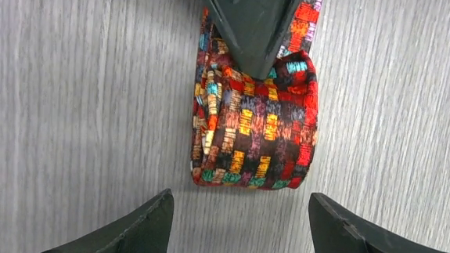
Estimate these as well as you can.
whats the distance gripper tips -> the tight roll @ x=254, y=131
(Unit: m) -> about 0.040 m
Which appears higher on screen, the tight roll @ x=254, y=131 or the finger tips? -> the tight roll @ x=254, y=131
